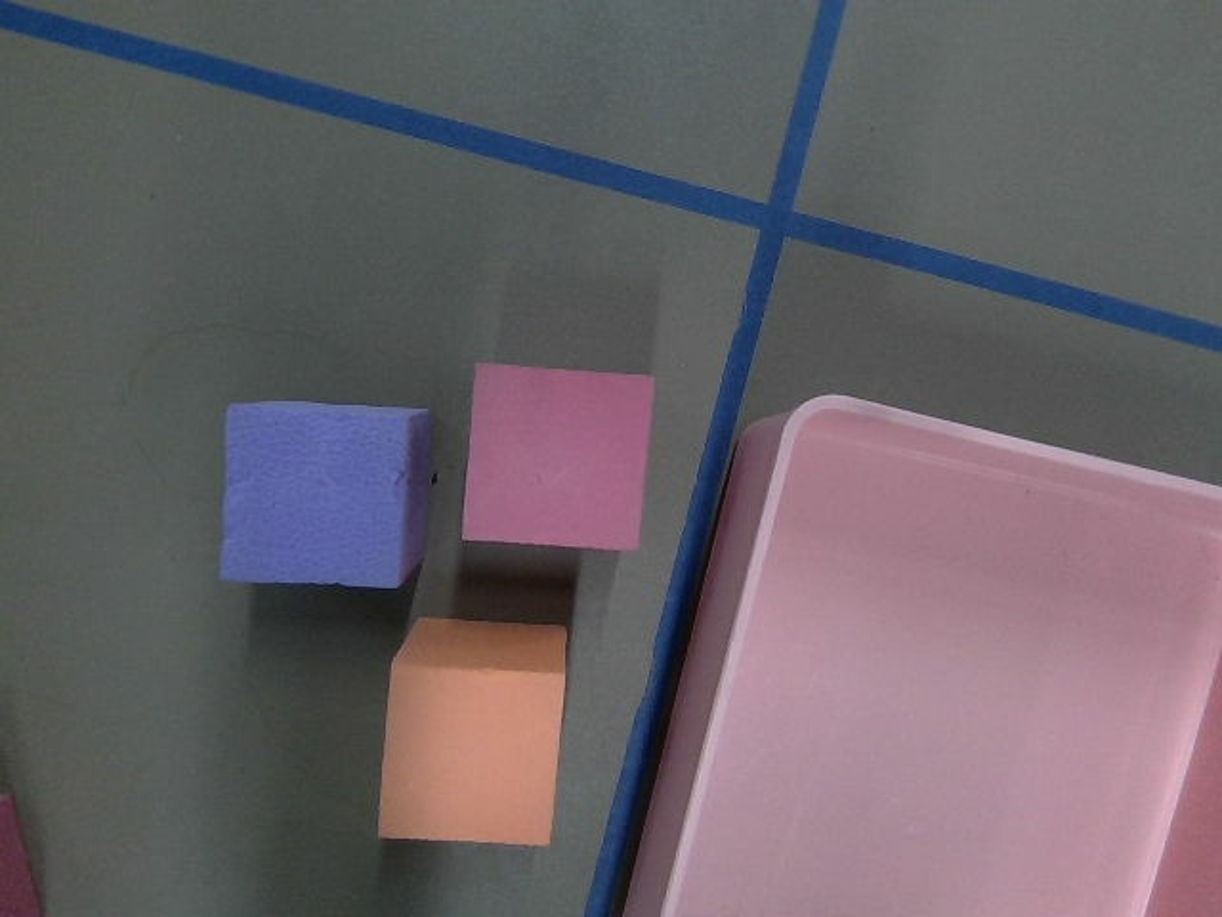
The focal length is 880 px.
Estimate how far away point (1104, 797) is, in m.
0.379
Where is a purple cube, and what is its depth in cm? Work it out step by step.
Pixel: (325, 478)
Edge pixels: (323, 581), (330, 405)
Span in the image = sqrt((330 - 323)^2 + (581 - 405)^2) = 176 px
Physical span ≈ 5.8 cm
Depth = focal length * physical span / span in the image = 880 * 5.8 / 176 = 29.0 cm
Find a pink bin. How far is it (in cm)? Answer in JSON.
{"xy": [948, 711], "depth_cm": 37.0}
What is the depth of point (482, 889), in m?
0.365
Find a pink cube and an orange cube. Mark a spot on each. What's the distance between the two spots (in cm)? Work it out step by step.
Pink cube: pixel (558, 457), depth ≈ 29.5 cm
Orange cube: pixel (478, 686), depth ≈ 30.0 cm
Gap across the image ≈ 8.3 cm
Depth gap = 30.0 - 29.5 = 0.5 cm
Total distance = sqrt(gap across the image^2 + depth gap^2) = sqrt(8.3^2 + 0.5^2) = 8.3 cm
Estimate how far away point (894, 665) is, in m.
0.367
